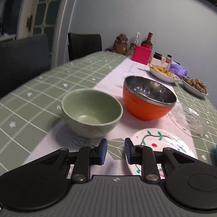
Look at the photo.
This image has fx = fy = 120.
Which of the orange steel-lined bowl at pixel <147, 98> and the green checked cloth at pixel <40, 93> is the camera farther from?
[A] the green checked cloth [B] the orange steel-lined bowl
A

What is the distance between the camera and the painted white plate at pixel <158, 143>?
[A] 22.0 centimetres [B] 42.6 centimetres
A

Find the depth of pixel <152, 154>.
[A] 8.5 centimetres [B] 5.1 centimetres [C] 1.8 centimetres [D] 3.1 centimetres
A

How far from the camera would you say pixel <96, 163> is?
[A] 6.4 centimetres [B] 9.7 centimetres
B

